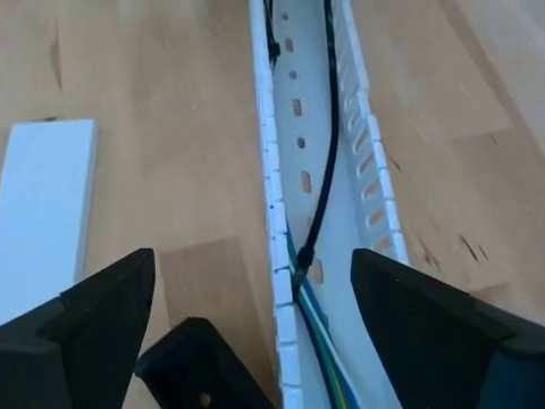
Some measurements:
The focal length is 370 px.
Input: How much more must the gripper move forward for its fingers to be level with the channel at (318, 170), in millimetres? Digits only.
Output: 107
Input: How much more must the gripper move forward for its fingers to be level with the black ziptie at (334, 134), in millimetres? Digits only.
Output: 122
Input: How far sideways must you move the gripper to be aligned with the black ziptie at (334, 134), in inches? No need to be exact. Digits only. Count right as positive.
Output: 2
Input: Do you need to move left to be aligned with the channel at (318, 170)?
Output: nope
